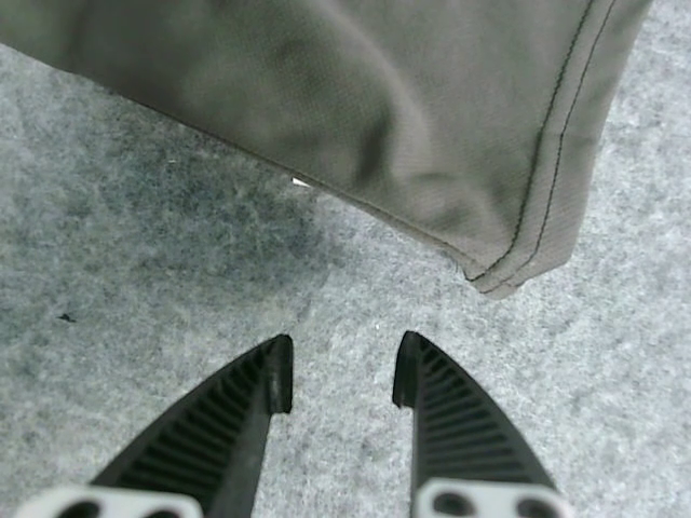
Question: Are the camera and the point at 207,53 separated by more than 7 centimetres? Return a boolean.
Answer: true

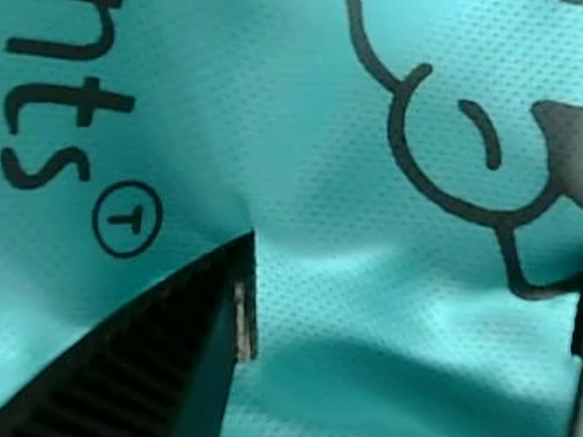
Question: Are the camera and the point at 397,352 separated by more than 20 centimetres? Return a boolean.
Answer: false

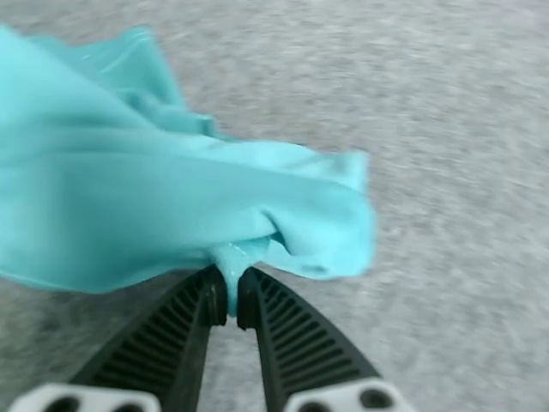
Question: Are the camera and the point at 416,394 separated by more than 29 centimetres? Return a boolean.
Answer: false

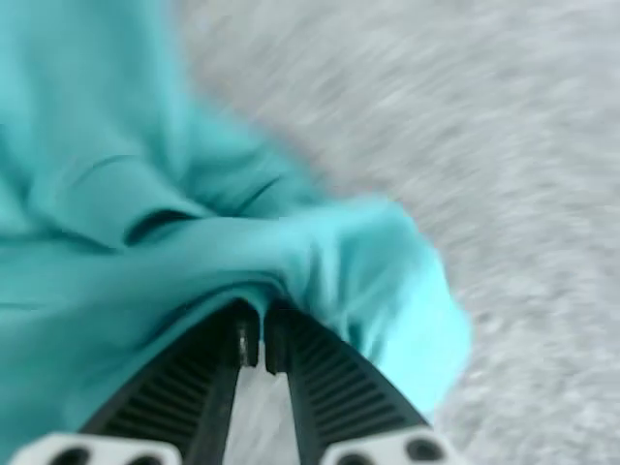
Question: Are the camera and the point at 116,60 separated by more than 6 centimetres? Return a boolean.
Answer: true

